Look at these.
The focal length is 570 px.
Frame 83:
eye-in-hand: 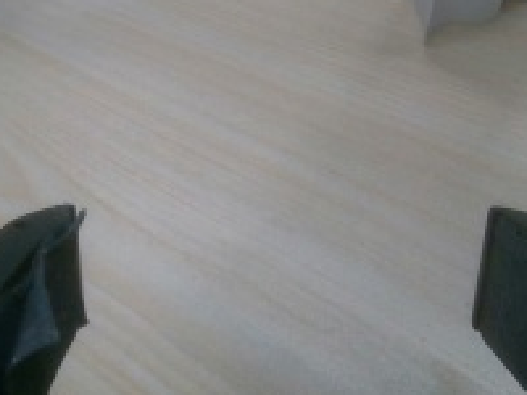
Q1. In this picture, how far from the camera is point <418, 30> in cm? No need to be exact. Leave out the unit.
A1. 19

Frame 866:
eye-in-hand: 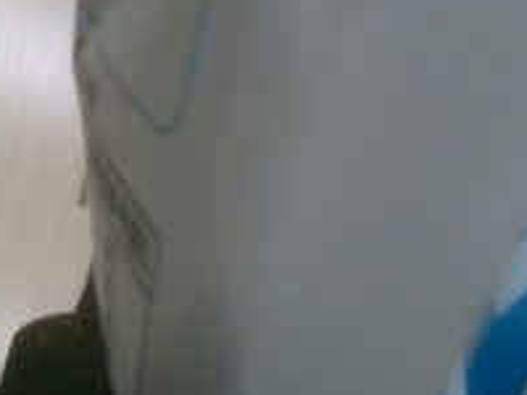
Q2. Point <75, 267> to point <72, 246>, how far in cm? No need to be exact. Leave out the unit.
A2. 3

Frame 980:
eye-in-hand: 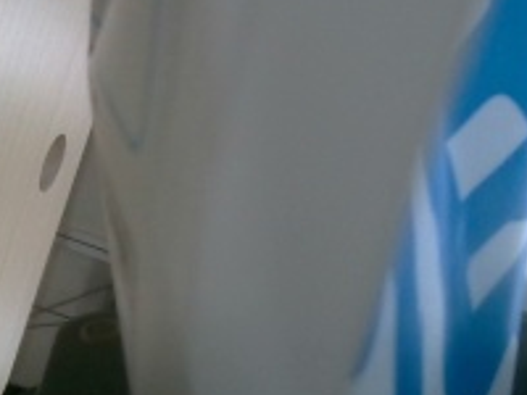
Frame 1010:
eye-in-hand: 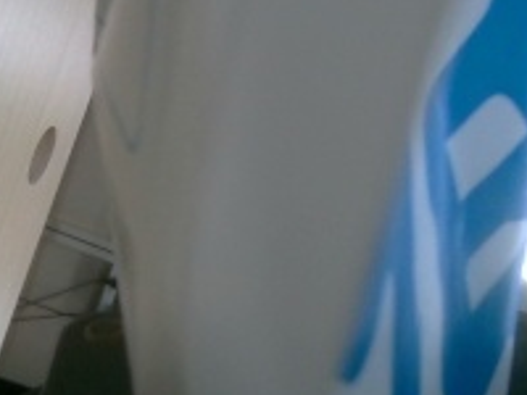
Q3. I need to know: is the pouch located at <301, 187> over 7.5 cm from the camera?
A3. No.

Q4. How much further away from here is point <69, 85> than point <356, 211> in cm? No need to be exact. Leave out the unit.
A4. 38

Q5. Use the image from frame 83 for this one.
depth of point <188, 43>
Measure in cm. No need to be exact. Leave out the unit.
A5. 20

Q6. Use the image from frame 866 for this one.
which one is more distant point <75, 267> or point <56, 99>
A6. point <75, 267>

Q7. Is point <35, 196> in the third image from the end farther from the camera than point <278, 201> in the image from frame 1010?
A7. Yes.

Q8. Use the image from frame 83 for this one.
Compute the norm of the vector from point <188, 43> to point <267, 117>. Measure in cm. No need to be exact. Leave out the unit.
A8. 5

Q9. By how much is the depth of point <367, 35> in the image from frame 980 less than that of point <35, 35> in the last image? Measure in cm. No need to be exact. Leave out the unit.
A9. 28

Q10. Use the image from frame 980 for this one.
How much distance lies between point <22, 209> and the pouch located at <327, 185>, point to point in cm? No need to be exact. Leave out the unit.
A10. 41

